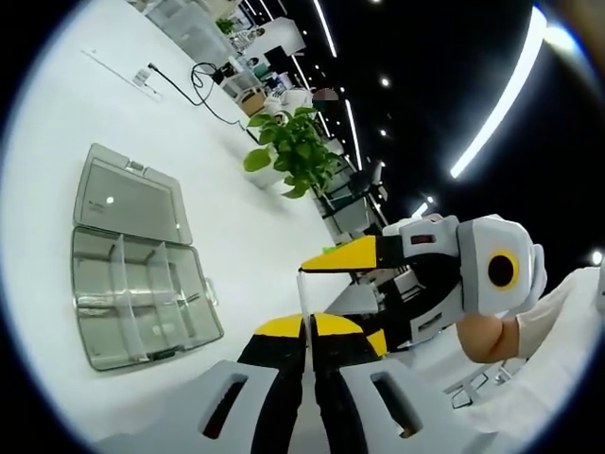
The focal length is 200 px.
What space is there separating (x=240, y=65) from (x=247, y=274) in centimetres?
336.2

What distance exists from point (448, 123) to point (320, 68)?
12.826 ft

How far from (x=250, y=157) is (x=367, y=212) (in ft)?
18.053

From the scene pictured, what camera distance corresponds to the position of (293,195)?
687 millimetres

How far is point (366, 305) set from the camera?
3.541 ft

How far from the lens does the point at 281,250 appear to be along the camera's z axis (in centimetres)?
61.6

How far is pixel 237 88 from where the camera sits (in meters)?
2.272

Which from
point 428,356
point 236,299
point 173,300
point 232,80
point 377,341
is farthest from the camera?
point 232,80

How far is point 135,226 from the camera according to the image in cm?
16.2

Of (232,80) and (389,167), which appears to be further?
(389,167)

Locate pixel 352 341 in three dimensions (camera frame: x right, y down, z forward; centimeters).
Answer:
(1.9, 4.9, 7.3)

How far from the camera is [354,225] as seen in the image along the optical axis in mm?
5861

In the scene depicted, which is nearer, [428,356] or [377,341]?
[377,341]

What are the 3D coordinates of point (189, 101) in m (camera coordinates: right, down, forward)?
(-0.365, -0.389, 0.450)

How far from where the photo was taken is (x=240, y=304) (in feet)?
1.041

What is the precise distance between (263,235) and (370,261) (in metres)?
0.453

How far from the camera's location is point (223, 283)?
305mm

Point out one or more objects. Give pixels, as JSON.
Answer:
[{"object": "thin clear divider", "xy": [302, 296]}, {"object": "open clear plastic box", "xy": [78, 285]}]
